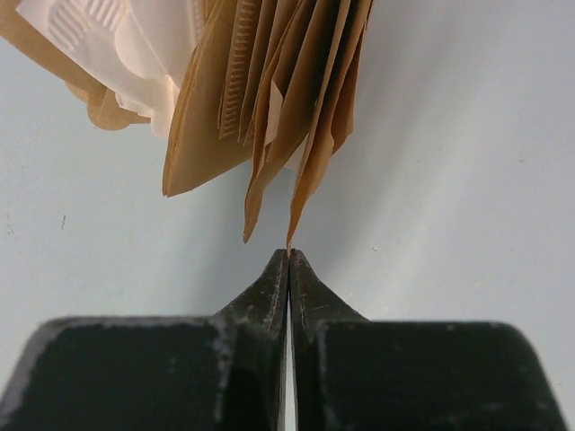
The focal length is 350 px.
Which lies at the greater depth: the spot at column 238, row 313 or the spot at column 88, row 180?
Answer: the spot at column 88, row 180
Is the spot at column 34, row 221 less than 50cm out from the lens? Reply YES or NO.
Answer: YES
What's the depth to the spot at column 15, row 98?
Answer: 22.6cm
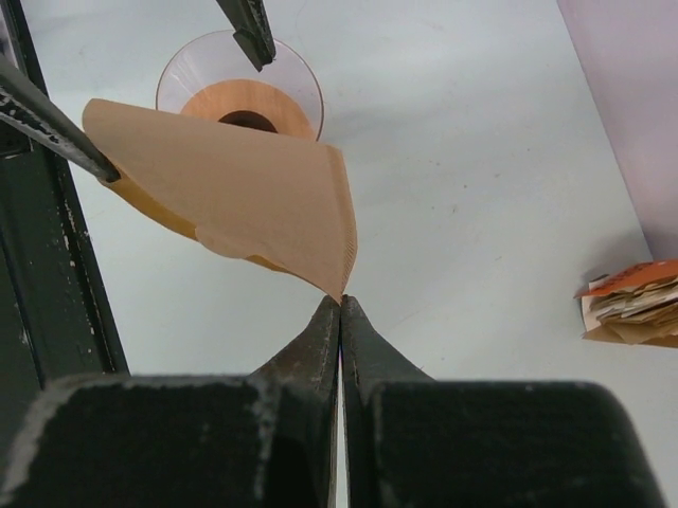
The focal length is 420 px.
Which lies at the greater depth: the spot at column 409, row 118 or the spot at column 274, row 115?
Answer: the spot at column 409, row 118
Is the spot at column 85, row 337 less than 20cm out from the lens? Reply YES or NO.
Answer: NO
What's the depth to the spot at column 368, row 183?
Answer: 52.3cm
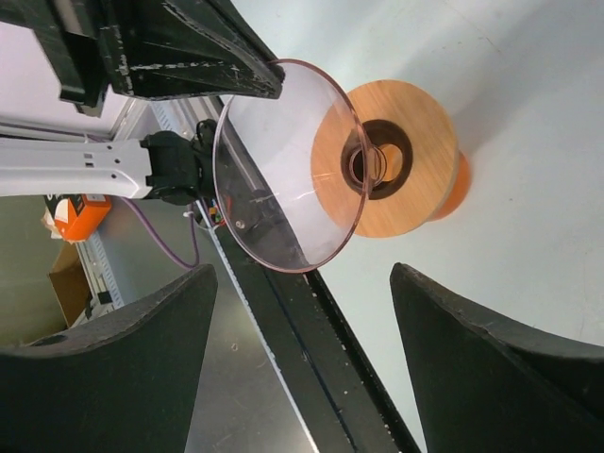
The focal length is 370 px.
Which lies at the greater depth: the spot at column 86, row 292 or the spot at column 100, row 388?
Answer: the spot at column 86, row 292
Is the spot at column 45, row 161 less than 20cm out from the lens? Reply YES or NO.
Answer: NO
What's the depth to the spot at column 37, row 142?
Answer: 38.2cm
